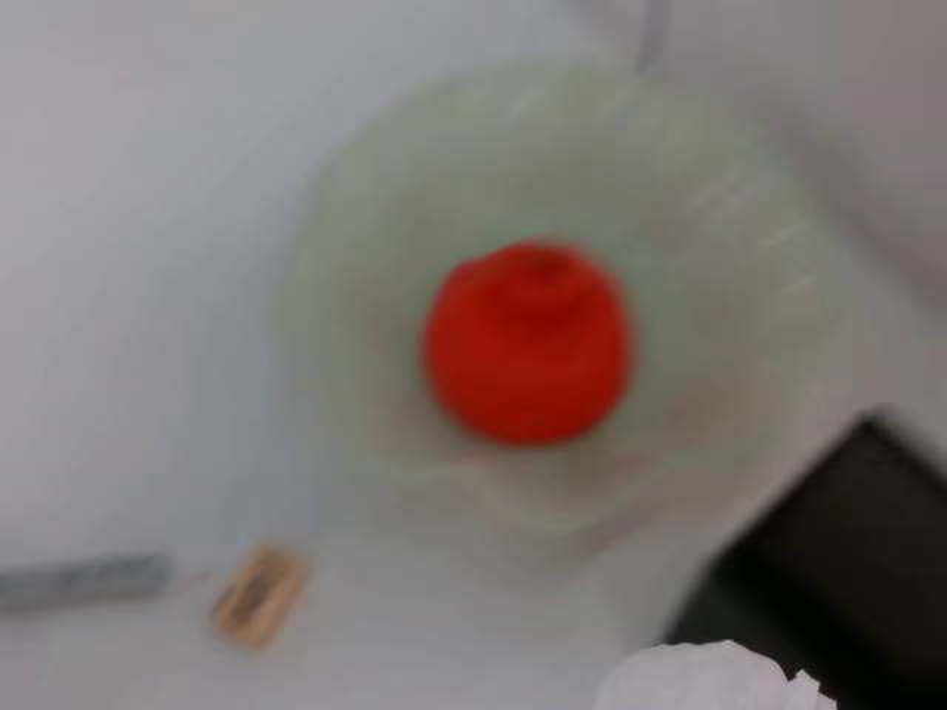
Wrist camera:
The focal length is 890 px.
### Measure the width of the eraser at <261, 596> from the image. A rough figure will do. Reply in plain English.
The eraser at <261, 596>: about 26 mm.

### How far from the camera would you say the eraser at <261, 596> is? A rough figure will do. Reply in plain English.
Roughly 327 mm.

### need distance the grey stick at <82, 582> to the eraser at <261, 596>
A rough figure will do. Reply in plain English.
I'd say 70 mm.

